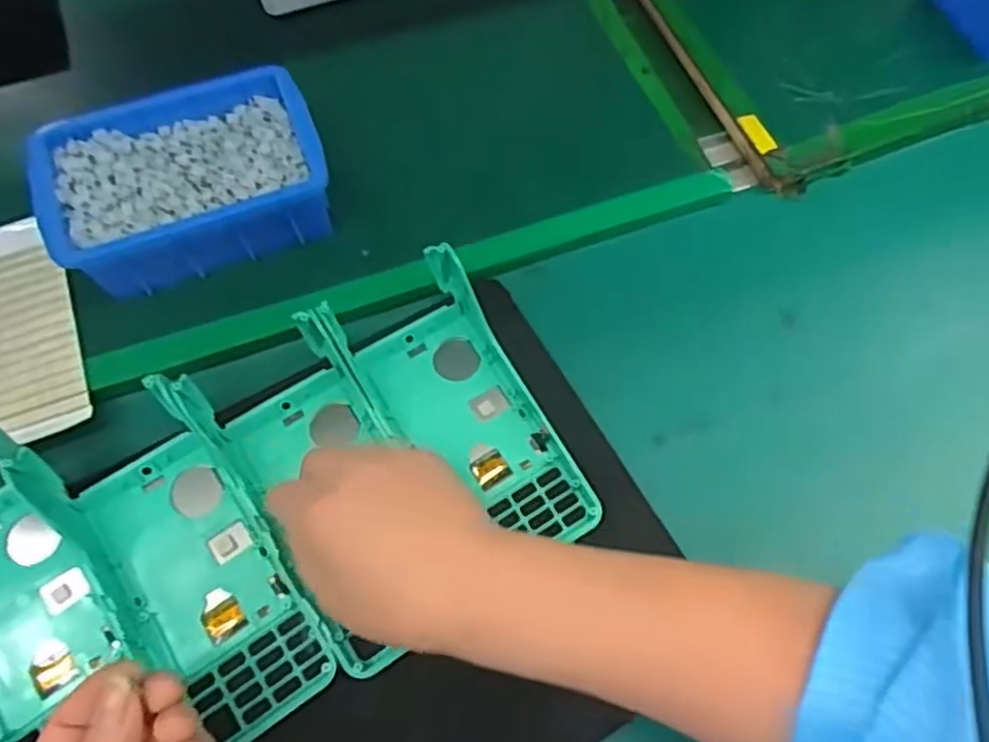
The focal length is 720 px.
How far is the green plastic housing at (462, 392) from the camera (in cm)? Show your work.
Endpoints: (424, 250), (588, 534)
True size ~ 17.3 cm
Size in the image = sqrt((588 - 424)**2 + (534 - 250)**2) = 328 px
Depth = focal length * true size / size in the image = 720 * 17.3 / 328 = 38.0 cm
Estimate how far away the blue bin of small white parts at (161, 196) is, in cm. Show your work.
Endpoints: (38, 225), (323, 146)
True size ~ 17.5 cm
Size in the image = sqrt((323 - 38)**2 + (225 - 146)**2) = 296 px
Depth = focal length * true size / size in the image = 720 * 17.5 / 296 = 42.6 cm
